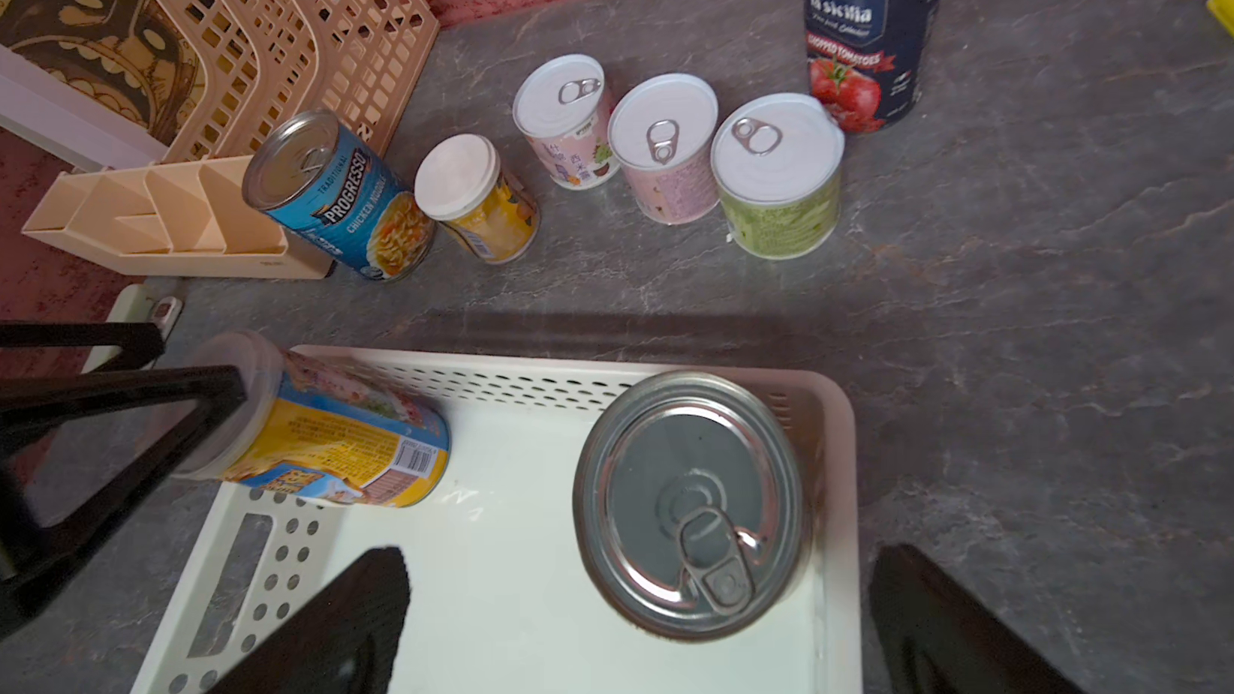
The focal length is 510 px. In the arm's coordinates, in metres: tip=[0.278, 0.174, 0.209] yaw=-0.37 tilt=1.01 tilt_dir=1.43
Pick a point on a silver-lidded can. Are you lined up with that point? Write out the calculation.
Silver-lidded can: at (692, 513)
Going straight down, the gripper lands at: (724, 585)
Error right in the image ≈ -0.009 m
Error up in the image ≈ 0.021 m
Image right, in the arm's axes = (cos(yaw), sin(yaw)) = (cos(-0.37), sin(-0.37)) = (0.932, -0.362)
Image up, in the arm's axes = (-sin(yaw), cos(yaw)) = (0.362, 0.932)
Move = error right × image right + error up × image up = -0.009 × (0.932, -0.362) + 0.021 × (0.362, 0.932) = (-0.001, 0.023) m
Goal = tip + move = (0.278, 0.174) + (-0.001, 0.023) = (0.277, 0.197) m
Distance to move = √((-0.001)² + 0.023²) = 0.023 m
Lined up (within 0.02 m)? 0.023 ≥ 0.02, so no
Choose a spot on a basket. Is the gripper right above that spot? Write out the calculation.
Basket: at (522, 666)
Going straight down, the gripper lands at: (724, 585)
Error right in the image ≈ -0.135 m
Error up in the image ≈ -0.035 m
Image right, in the arm's axes = (cos(yaw), sin(yaw)) = (cos(-0.37), sin(-0.37)) = (0.932, -0.362)
Image up, in the arm's axes = (-sin(yaw), cos(yaw)) = (0.362, 0.932)
Move = error right × image right + error up × image up = -0.135 × (0.932, -0.362) + (-0.035) × (0.362, 0.932) = (-0.138, 0.016) m
Goal = tip + move = (0.278, 0.174) + (-0.138, 0.016) = (0.140, 0.190) m
Distance to move = √((-0.138)² + 0.016²) = 0.139 m
Lined up (within 0.02 m)? 0.139 ≥ 0.02, so no
